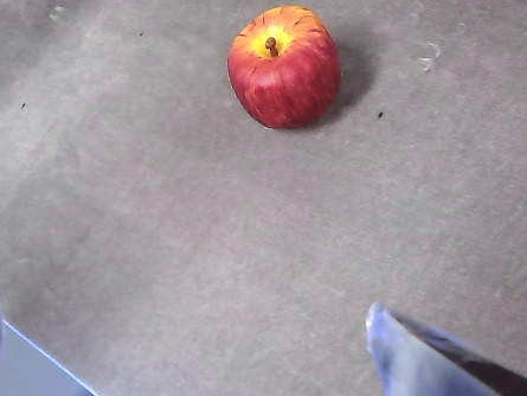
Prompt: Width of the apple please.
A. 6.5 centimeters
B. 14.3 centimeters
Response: A

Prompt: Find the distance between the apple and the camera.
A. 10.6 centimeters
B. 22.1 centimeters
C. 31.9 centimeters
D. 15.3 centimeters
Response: C

